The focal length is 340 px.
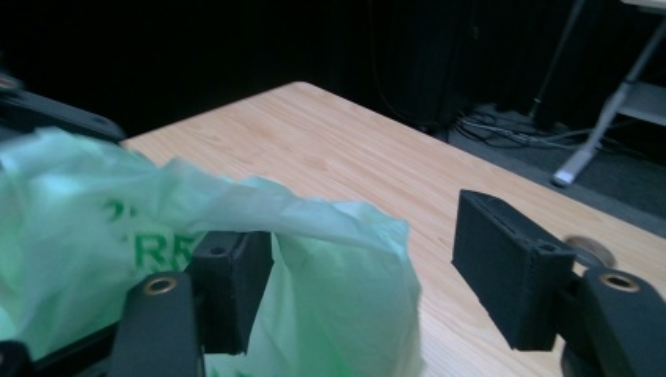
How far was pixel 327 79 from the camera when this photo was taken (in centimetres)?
158.2

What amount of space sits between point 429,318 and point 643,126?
208.4 centimetres

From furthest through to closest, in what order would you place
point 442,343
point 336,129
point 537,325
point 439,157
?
point 336,129 → point 439,157 → point 442,343 → point 537,325

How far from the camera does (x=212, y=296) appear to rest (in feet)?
0.229

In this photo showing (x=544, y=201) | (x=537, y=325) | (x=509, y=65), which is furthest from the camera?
(x=509, y=65)

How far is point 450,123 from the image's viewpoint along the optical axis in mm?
1808

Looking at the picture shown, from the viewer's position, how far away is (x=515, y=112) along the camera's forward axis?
2052 millimetres

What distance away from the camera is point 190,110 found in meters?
1.226

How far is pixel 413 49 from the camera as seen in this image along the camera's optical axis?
1520 millimetres

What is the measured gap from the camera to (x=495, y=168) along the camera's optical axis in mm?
476

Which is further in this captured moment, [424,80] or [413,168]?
[424,80]

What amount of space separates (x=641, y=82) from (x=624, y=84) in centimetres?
17.2

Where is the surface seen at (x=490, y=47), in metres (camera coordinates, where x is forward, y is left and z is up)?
(1.722, -0.803, 0.712)

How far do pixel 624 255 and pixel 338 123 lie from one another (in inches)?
15.82

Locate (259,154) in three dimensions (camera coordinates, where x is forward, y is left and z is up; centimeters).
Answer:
(47.8, 10.1, 4.7)

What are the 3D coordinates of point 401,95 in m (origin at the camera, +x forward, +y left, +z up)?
(1.659, -0.335, 0.453)

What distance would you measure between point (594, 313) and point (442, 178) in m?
0.410

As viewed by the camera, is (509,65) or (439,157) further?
(509,65)

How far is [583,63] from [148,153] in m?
2.021

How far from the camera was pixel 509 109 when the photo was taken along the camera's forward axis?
2.075 metres

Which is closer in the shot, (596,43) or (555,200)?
(555,200)

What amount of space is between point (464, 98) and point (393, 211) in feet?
5.301

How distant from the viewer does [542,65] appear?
185.1 cm
